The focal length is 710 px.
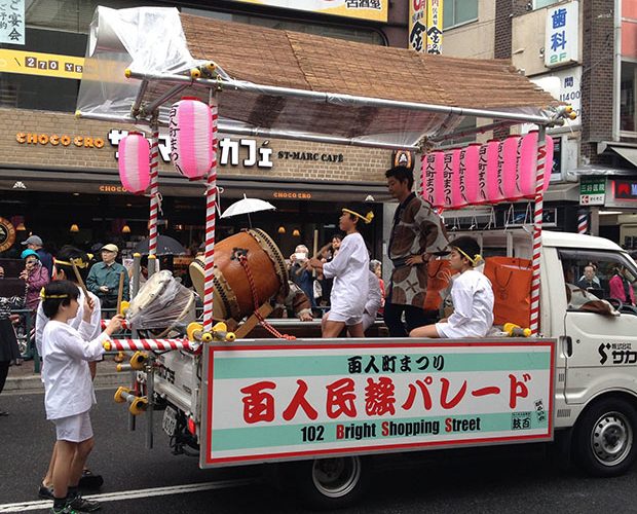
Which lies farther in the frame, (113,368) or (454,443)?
(113,368)

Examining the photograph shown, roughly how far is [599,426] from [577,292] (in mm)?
1089

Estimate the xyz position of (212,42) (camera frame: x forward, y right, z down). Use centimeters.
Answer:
(489, -74, -148)

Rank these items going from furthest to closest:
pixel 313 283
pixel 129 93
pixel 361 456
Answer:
pixel 313 283, pixel 129 93, pixel 361 456

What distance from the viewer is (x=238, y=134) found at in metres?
6.99

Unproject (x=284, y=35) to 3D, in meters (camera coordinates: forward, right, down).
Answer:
(5.41, -0.26, -1.70)

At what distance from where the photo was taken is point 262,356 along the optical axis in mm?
4469

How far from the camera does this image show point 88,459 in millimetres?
6207

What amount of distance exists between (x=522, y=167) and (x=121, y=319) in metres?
3.50

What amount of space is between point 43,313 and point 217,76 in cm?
208

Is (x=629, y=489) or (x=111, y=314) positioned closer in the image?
(x=629, y=489)

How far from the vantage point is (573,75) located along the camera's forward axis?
62.3 ft

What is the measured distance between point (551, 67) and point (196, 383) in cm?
1763

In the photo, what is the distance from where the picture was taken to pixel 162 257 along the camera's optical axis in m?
11.6

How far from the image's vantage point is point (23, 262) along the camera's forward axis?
12.1 m

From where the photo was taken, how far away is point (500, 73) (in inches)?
240

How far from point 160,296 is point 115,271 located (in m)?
5.54

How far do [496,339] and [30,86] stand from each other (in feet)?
43.3

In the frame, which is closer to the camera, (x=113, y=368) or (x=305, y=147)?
(x=113, y=368)

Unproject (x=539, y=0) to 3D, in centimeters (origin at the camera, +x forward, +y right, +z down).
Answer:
(2044, 641, -742)

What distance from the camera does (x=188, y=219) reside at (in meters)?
16.9

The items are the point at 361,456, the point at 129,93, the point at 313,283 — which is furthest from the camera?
the point at 313,283

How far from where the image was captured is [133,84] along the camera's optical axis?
225 inches
